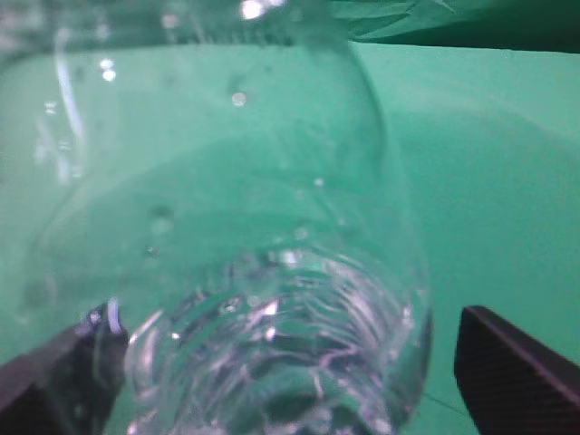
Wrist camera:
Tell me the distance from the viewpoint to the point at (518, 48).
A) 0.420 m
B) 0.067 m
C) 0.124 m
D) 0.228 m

A

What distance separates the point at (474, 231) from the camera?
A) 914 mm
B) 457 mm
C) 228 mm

C

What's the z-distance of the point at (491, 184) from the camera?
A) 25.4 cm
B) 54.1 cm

A

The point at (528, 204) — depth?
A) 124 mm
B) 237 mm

B

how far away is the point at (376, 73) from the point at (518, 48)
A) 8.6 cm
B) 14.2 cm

B

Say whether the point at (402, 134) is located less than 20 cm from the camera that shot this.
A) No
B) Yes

A

